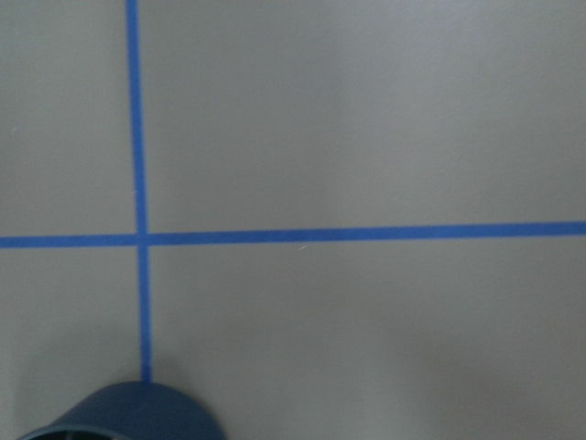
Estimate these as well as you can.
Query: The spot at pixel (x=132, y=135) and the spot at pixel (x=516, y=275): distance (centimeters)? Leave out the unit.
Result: 31.8
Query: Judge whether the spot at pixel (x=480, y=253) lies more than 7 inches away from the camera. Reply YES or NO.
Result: YES.
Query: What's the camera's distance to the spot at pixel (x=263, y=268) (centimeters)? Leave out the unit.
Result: 33.7
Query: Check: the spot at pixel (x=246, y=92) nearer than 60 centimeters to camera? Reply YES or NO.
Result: YES.
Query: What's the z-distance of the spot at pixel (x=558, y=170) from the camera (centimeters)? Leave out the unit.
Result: 30.5
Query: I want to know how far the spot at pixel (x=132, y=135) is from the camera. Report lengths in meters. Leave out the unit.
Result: 0.345
